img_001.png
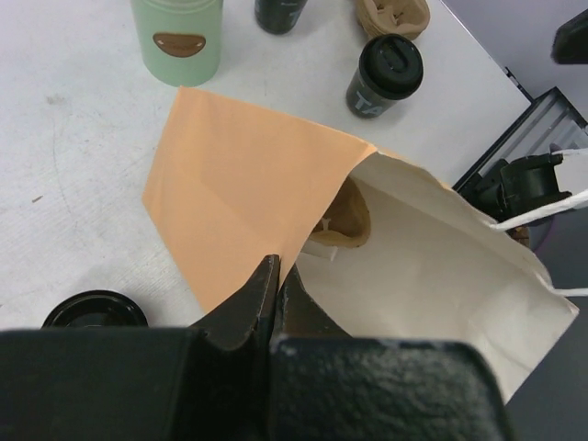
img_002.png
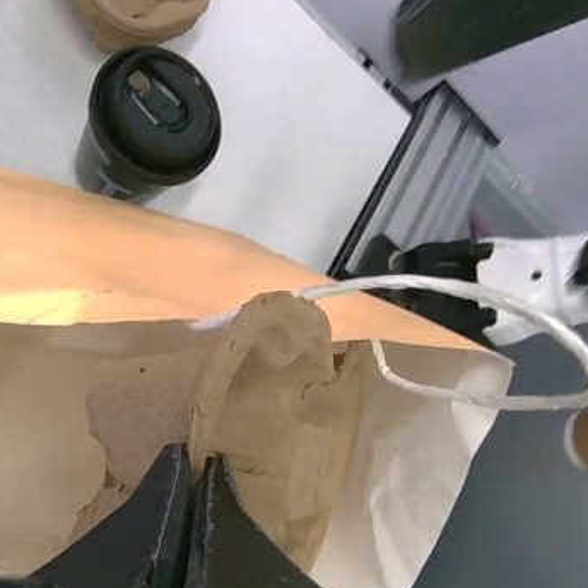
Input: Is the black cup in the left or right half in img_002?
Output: left
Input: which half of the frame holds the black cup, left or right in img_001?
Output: right
